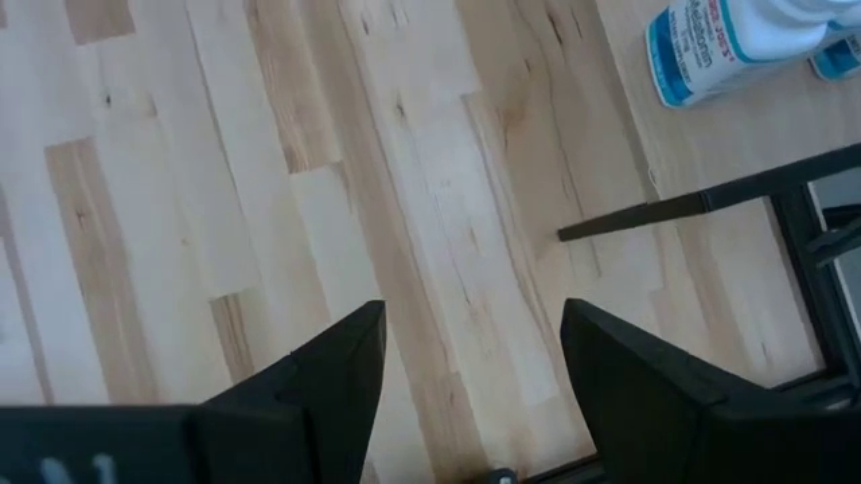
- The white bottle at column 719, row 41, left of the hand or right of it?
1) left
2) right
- 2)
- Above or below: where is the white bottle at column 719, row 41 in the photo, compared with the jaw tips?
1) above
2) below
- 1)
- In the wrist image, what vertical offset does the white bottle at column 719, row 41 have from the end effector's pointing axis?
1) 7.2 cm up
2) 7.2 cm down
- 1)
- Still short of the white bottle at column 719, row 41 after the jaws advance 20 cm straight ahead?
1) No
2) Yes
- 1)
